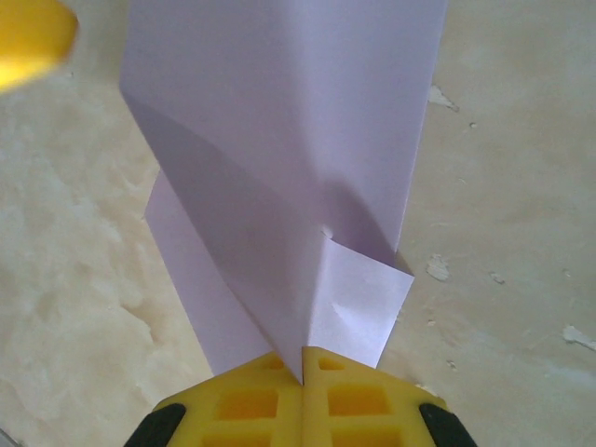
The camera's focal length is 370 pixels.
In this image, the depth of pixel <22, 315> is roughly 18.2 centimetres.
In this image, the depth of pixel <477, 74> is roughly 11.3 centimetres.
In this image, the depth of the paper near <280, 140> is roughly 13.5 centimetres.
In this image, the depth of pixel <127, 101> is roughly 16.9 centimetres.
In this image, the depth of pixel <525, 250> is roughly 10.3 centimetres.
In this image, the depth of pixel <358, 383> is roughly 7.1 centimetres.
